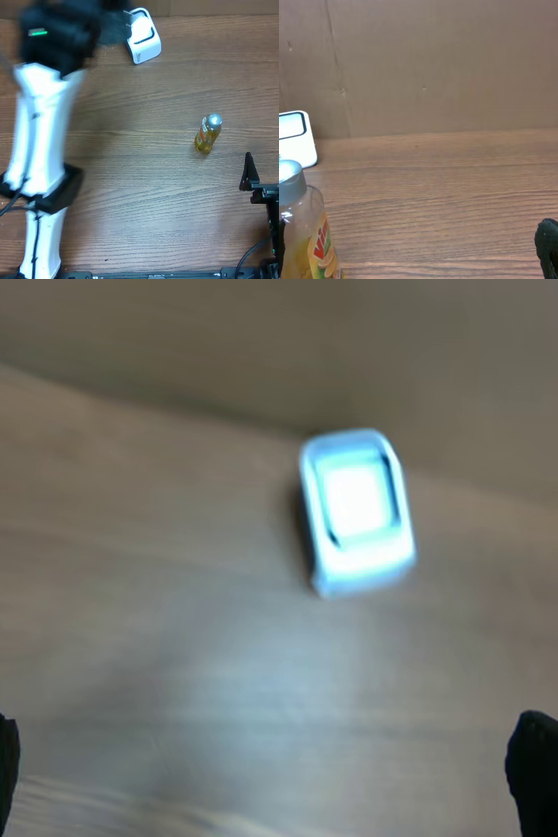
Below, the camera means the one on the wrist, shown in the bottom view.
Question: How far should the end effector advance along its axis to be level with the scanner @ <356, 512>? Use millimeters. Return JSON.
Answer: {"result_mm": 351}

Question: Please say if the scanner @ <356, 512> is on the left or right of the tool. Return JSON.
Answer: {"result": "right"}

